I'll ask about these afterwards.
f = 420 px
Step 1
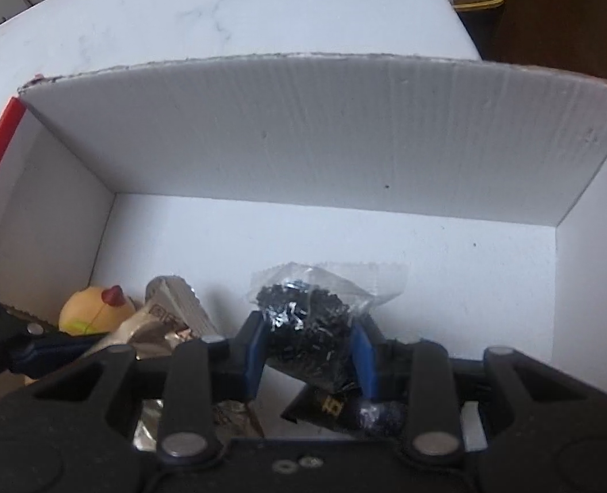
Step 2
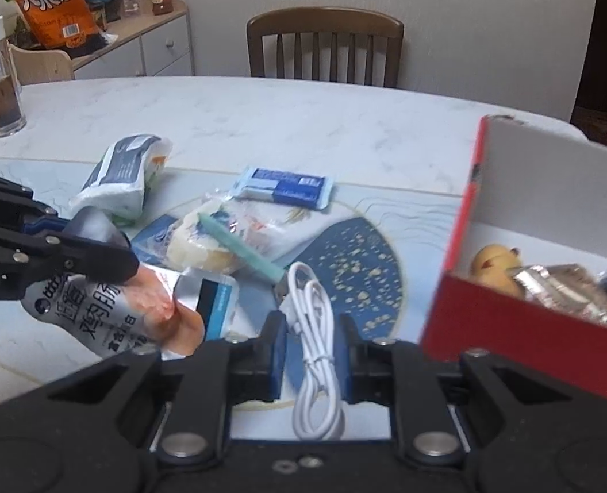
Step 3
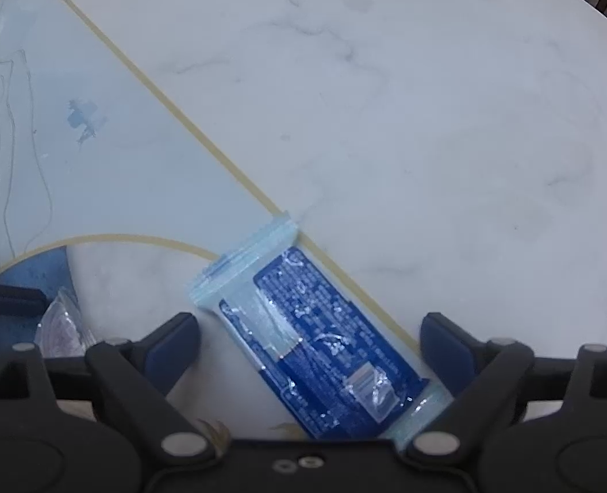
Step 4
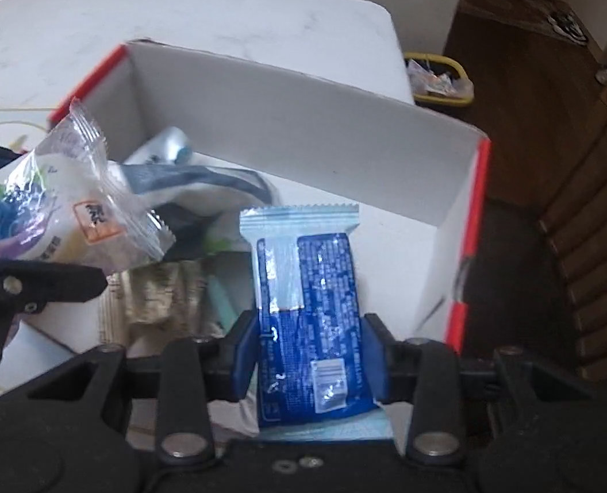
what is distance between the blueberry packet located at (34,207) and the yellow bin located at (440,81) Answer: 127.1 cm.
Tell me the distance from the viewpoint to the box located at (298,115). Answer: 29.3 cm.
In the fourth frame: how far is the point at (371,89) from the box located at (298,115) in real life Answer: 17.0 cm.
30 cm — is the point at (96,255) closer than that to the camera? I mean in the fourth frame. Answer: Yes.
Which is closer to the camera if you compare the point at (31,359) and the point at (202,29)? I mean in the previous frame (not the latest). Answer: The point at (31,359).
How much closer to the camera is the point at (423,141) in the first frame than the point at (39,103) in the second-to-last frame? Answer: 5.0 cm.
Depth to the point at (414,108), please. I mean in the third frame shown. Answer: 20.2 cm.
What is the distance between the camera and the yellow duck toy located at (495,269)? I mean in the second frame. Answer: 27.8 cm.
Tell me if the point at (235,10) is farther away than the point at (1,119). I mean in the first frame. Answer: Yes.
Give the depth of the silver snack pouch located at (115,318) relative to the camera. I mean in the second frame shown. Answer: 19.1 cm.
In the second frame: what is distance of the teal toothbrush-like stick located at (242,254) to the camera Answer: 31.6 cm.
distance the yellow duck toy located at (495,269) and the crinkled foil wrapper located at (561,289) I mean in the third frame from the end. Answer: 5.0 cm.
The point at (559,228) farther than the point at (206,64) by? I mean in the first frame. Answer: 4.9 cm.
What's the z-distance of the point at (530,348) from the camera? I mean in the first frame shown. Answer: 18.2 cm.
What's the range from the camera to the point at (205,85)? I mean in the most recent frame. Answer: 29.7 cm.
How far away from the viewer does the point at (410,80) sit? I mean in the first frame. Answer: 13.2 cm.
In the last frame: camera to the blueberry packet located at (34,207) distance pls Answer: 13.0 cm.
